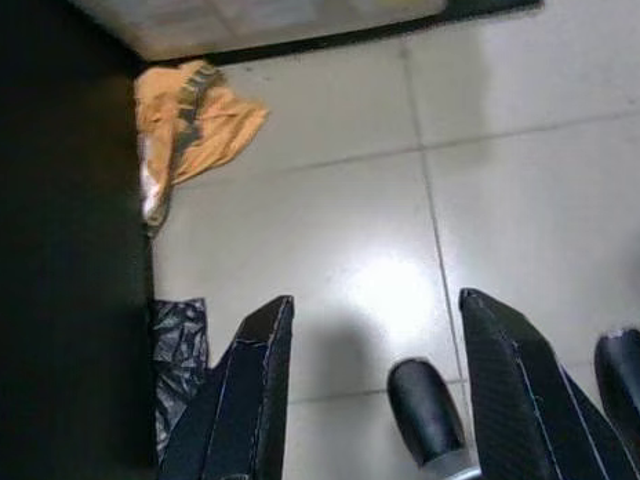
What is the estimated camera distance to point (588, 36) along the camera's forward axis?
70.0 cm

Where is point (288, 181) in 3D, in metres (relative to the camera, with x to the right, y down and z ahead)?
(-0.040, -0.073, 0.708)

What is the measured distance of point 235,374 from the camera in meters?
0.084

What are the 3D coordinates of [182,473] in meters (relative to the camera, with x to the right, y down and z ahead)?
(-0.017, 0.029, 0.070)

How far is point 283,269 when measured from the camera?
0.693m

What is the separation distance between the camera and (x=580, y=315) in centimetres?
65.4

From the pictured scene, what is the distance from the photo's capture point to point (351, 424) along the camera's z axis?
0.658m

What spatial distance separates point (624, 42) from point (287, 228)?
0.474 m

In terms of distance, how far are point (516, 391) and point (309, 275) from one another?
1.997 ft

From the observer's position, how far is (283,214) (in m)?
0.702

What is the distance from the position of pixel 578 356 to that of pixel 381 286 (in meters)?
0.238

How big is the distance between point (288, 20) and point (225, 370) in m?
0.612

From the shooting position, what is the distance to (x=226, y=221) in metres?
0.707

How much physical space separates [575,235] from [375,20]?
13.62 inches

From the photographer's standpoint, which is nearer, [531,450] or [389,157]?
[531,450]

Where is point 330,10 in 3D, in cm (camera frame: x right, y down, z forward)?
(1.1, -25.5, 62.3)

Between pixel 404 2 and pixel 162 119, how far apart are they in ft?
1.045

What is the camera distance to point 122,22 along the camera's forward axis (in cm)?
59.6

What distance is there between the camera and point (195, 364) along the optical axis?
26.43 inches

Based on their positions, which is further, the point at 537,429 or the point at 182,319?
the point at 182,319

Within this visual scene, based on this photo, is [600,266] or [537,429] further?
[600,266]
